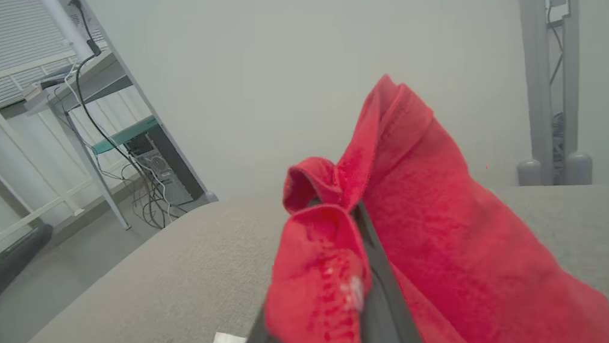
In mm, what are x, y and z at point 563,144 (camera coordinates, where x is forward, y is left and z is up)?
(479, -455, 48)

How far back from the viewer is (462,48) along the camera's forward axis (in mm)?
483

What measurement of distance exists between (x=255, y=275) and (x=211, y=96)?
2.127 ft

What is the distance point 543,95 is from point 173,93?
931 mm

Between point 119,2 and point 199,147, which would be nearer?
point 119,2

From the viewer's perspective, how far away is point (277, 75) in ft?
2.33

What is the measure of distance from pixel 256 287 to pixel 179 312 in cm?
9.5

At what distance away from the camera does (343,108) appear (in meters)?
0.66

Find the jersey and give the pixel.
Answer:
(440, 220)

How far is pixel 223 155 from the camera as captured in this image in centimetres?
97.4

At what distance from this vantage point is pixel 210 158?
101.2 cm

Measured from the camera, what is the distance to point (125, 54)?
959 millimetres

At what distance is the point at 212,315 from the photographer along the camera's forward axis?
30.8 centimetres

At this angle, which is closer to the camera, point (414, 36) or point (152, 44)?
point (414, 36)

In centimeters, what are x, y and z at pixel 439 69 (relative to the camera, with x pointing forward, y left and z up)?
(51.8, -24.2, 18.6)

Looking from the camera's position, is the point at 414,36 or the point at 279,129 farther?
the point at 279,129

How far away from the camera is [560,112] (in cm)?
45.8

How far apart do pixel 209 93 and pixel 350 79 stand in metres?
0.43
